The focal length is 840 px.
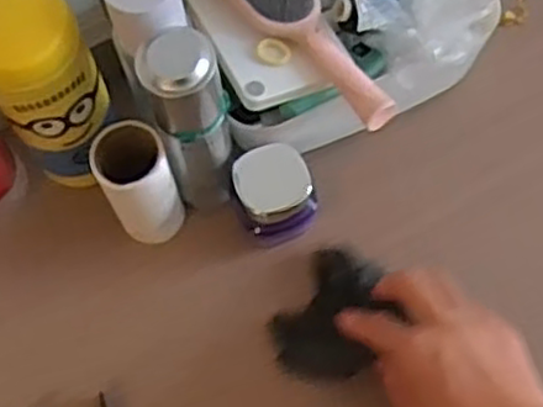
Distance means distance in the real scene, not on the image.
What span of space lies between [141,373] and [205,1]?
25.3 cm

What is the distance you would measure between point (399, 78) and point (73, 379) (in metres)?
0.29

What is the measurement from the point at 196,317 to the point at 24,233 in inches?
5.65

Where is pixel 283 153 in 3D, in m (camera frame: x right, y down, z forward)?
(0.008, -0.032, 0.551)

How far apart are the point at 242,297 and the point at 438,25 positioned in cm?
22.7

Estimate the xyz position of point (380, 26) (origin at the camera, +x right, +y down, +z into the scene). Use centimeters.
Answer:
(7.0, -11.2, 54.5)

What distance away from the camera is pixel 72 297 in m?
0.58

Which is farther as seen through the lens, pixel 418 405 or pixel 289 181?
pixel 289 181

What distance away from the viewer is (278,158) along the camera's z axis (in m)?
0.55

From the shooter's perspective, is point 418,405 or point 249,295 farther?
point 249,295

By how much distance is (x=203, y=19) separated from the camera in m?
0.58

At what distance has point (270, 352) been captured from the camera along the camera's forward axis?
1.824 feet

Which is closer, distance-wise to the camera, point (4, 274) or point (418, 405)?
point (418, 405)

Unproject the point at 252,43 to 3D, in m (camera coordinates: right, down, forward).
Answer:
(-0.012, -0.103, 0.554)

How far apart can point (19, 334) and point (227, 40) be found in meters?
0.24

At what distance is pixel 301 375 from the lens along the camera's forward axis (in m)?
0.55

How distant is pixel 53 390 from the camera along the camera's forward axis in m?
0.56

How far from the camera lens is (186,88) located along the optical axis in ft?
1.52

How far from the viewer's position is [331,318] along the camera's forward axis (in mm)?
554

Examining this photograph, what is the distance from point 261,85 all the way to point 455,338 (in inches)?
7.97

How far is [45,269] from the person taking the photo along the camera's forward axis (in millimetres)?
595
